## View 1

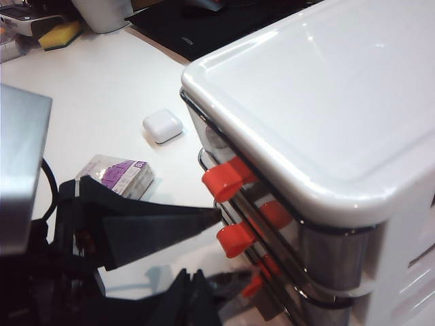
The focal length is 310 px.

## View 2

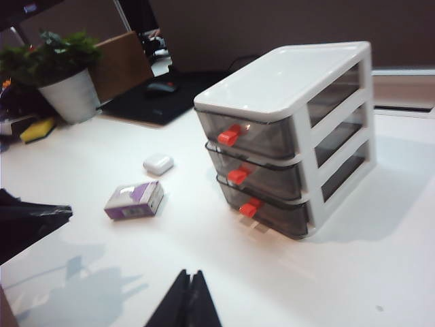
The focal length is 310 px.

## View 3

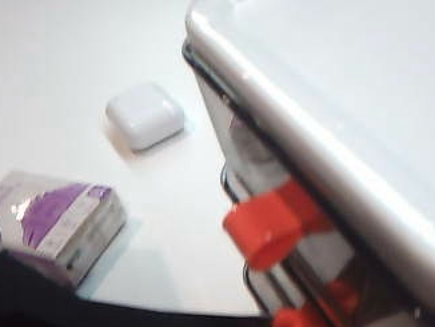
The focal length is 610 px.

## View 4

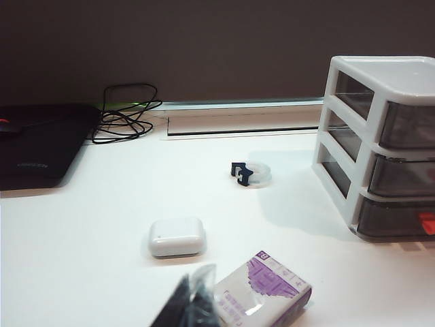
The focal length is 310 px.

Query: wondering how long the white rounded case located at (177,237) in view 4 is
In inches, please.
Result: 2.2 inches
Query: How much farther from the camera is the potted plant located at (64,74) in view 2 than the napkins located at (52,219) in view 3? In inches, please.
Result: 23.5 inches
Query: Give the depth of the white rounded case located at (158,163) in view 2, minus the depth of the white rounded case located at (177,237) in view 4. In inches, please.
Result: 9.6 inches
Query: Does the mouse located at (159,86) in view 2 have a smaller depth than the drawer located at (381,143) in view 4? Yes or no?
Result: no
